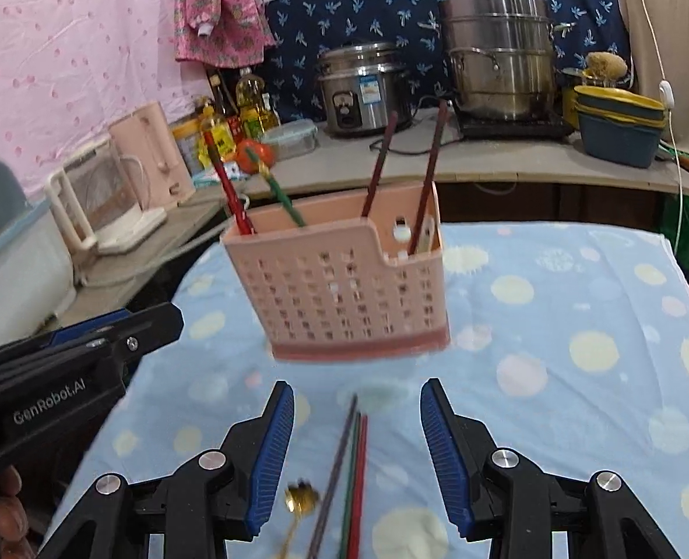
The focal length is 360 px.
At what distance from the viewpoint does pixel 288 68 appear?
1.118 metres

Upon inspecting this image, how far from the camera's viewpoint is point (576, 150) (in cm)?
64.2

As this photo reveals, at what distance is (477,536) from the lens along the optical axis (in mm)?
59

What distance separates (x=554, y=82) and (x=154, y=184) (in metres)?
0.935

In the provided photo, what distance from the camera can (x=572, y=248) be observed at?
1.347 feet

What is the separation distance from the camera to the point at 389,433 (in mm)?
271

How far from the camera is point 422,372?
315mm

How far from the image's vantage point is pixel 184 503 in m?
0.059

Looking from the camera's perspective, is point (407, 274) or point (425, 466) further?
point (407, 274)

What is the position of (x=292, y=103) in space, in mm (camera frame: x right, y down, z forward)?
(-197, -657, 1228)

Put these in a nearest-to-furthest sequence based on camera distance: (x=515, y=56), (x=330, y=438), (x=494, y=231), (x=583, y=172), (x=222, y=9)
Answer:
(x=330, y=438)
(x=494, y=231)
(x=583, y=172)
(x=515, y=56)
(x=222, y=9)

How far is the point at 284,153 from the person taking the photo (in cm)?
88.5

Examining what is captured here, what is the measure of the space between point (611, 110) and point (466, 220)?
16.27 inches

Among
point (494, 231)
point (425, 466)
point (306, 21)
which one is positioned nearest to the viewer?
point (425, 466)

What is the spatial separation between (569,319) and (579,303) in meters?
0.031

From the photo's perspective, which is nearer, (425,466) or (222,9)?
(425,466)

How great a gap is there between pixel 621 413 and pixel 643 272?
0.227 m

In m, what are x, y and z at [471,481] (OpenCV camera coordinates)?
(0.028, 0.045, 0.068)

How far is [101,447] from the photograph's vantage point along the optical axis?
1.019 ft

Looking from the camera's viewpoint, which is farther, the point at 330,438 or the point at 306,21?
the point at 306,21

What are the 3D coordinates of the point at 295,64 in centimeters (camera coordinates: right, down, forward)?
(-17.5, -75.8, 110.4)

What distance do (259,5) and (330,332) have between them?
45.34 inches

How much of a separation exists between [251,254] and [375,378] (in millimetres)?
157
